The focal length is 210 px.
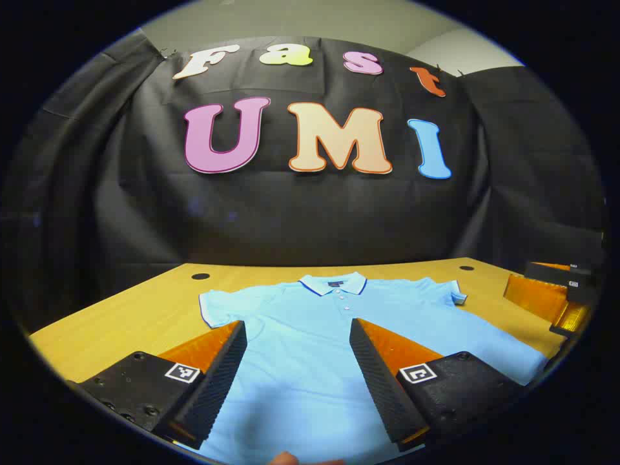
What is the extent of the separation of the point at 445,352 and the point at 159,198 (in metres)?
0.847

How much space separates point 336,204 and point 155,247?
2.103 ft

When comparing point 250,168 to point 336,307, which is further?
point 250,168

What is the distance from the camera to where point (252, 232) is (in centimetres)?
61.4

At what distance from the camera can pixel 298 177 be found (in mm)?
601

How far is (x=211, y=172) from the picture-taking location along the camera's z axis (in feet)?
1.887

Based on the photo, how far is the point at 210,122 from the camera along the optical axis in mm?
569

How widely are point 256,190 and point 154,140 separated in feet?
1.665

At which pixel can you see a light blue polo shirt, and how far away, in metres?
(314,335), 0.248 metres

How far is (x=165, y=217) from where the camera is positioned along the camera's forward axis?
1.895 ft

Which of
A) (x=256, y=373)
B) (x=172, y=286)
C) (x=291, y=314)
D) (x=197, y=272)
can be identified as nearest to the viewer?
(x=256, y=373)

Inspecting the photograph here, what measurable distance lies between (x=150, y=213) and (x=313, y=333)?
69.0 cm

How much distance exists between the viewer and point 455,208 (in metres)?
0.629

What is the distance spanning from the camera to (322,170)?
1.983ft

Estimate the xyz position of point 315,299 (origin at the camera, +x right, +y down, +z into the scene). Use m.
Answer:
(0.011, 0.144, 0.373)

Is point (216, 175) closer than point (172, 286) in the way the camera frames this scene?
No

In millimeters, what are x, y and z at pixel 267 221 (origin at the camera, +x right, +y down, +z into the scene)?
(-127, -39, 612)

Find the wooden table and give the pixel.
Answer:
(146,316)

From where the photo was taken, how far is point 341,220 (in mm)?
622
